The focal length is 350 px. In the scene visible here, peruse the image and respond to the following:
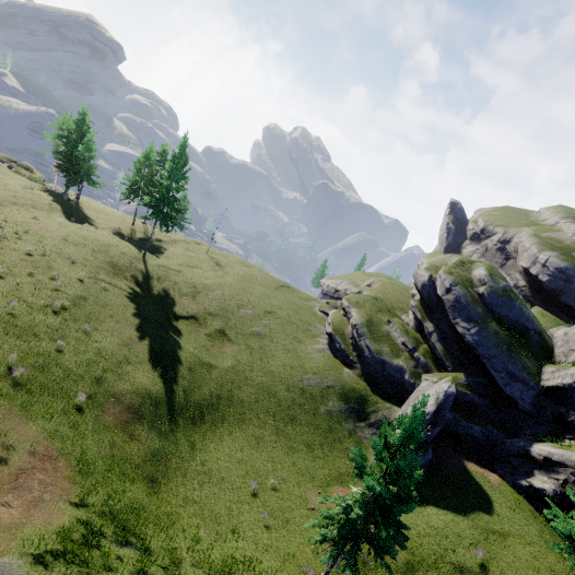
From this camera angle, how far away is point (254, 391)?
1240 inches

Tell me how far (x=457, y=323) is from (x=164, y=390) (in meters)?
26.2

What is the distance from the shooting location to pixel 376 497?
15849mm

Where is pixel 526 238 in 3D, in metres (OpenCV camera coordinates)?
(38.86, -7.82, 54.62)

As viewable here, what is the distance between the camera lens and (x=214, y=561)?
1506cm

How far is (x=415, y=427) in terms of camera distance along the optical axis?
1415 centimetres

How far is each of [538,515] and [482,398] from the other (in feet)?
30.8

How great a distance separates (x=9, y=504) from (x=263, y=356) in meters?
24.4

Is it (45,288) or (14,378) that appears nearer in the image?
(14,378)

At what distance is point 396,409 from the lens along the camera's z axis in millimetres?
32672

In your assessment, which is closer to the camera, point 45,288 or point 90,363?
point 90,363

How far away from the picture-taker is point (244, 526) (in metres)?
19.7

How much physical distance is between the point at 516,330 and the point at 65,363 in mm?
35934

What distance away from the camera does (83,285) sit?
31.2m

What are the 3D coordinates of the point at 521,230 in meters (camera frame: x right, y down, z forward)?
(39.86, -9.65, 57.11)

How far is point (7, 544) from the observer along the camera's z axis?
454 inches

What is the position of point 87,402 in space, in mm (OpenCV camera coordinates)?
(-11703, 6841, 21352)

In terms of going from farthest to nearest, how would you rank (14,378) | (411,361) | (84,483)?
(411,361)
(14,378)
(84,483)

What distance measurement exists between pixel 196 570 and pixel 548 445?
25.2 m

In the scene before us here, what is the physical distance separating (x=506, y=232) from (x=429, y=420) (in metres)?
47.3

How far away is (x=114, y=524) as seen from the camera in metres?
14.5

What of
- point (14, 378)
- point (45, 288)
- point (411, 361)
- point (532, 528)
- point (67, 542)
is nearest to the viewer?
point (67, 542)

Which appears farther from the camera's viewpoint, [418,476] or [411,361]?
[411,361]
